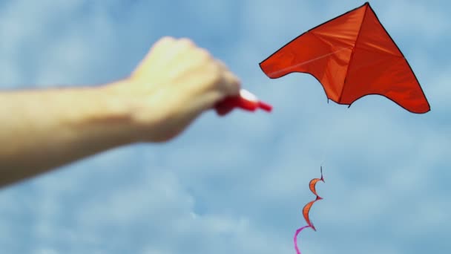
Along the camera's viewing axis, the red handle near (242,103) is 79.6 centimeters out.
